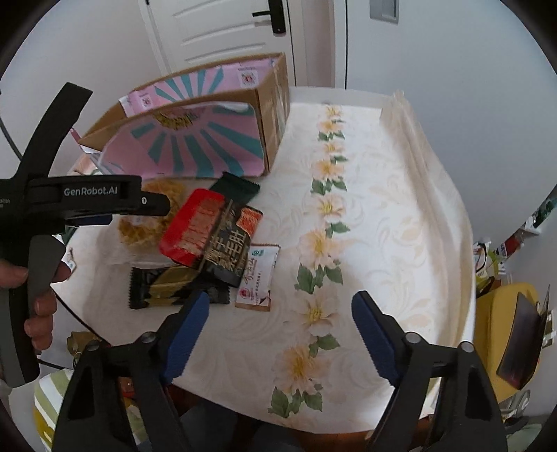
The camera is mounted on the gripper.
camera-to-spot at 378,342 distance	7.4 cm
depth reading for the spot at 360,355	12.9 cm
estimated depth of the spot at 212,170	22.9 cm
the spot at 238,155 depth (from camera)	20.8 cm
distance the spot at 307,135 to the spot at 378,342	26.5 cm
